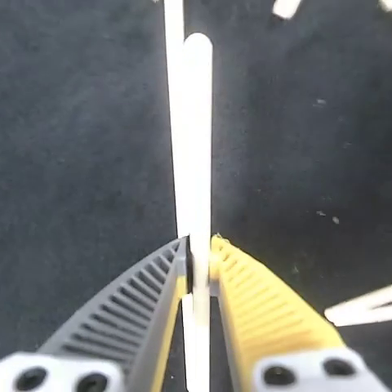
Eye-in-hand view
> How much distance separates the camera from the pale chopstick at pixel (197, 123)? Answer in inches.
4in
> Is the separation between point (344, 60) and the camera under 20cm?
yes
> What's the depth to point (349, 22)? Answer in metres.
0.12m
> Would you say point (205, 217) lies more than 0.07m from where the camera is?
yes
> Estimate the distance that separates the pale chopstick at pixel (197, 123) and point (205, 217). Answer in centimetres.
3cm
